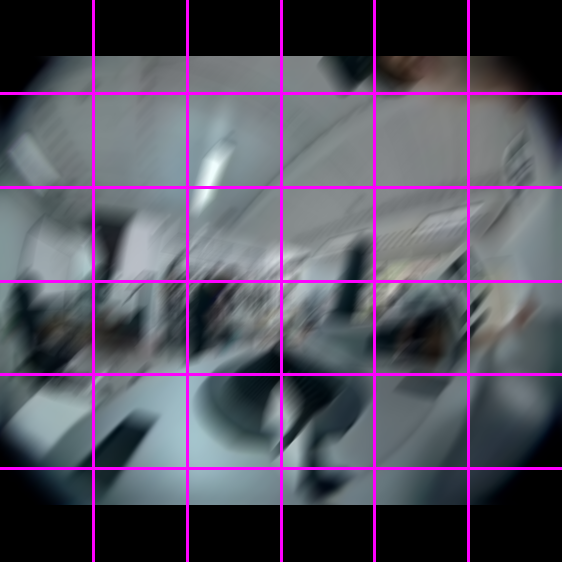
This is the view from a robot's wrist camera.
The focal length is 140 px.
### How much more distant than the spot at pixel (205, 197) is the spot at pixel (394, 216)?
Approximately 0.36 m

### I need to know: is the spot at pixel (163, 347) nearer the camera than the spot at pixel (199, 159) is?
No

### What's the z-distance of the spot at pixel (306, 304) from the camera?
Approximately 5.93 m

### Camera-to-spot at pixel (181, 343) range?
Approximately 2.47 m

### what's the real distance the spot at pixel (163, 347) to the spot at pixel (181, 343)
Approximately 0.42 m

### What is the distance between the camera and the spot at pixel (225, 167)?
Approximately 1.38 m

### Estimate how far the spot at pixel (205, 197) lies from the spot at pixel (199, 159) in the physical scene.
Approximately 0.52 m

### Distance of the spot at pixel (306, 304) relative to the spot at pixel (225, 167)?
Approximately 5.50 m

